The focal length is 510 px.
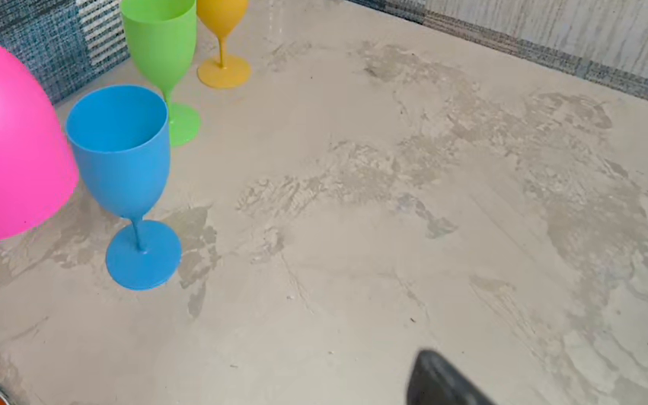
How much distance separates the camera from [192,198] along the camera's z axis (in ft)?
1.817

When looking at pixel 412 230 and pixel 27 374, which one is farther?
pixel 412 230

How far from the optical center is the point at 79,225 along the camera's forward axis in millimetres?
513

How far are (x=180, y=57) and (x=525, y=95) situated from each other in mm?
432

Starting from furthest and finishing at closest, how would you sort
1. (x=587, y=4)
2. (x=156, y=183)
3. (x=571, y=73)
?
(x=571, y=73) → (x=587, y=4) → (x=156, y=183)

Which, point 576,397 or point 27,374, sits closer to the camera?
point 27,374

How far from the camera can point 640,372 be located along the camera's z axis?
1.650 ft

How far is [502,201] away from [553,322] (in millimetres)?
121

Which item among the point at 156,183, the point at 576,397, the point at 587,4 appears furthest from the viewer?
the point at 587,4

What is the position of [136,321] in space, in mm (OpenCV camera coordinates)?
(-169, 101, 461)

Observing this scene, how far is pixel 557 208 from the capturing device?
23.59 inches

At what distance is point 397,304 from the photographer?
50.9 centimetres

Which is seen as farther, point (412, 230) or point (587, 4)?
point (587, 4)

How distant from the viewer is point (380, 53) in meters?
0.752

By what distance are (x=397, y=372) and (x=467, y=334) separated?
7.0cm

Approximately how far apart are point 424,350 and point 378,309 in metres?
0.392

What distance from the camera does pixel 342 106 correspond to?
67.1 centimetres

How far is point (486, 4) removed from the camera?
2.641 feet

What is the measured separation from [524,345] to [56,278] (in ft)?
1.336

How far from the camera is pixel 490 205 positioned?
592 millimetres

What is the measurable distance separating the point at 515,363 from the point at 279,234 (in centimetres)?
20.8

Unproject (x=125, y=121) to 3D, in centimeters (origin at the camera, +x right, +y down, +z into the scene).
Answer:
(-17.4, -6.4, 42.5)

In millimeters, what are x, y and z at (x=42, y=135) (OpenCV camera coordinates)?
(-158, -32, 261)
